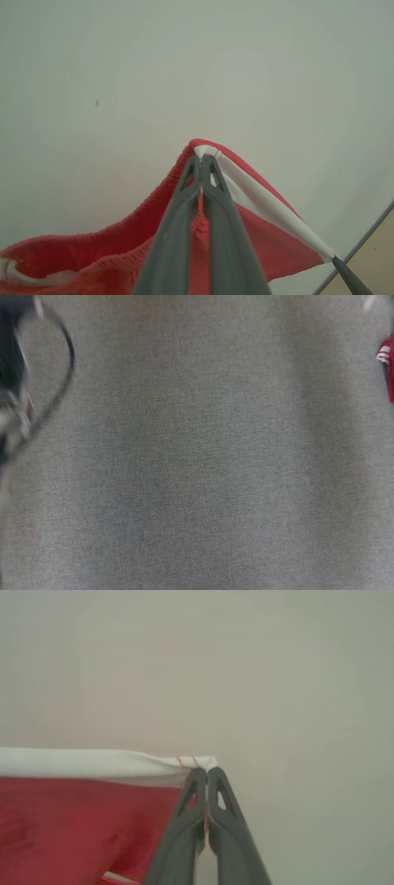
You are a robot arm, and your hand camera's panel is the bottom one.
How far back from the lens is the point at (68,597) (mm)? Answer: ~366 mm
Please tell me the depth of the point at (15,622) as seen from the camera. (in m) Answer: ~0.372 m
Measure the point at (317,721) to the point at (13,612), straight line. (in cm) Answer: ~41.7 cm
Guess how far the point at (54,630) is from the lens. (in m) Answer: ~0.367 m
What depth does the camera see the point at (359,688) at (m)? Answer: ~0.330 m
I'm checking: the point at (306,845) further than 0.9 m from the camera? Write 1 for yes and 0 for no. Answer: 0
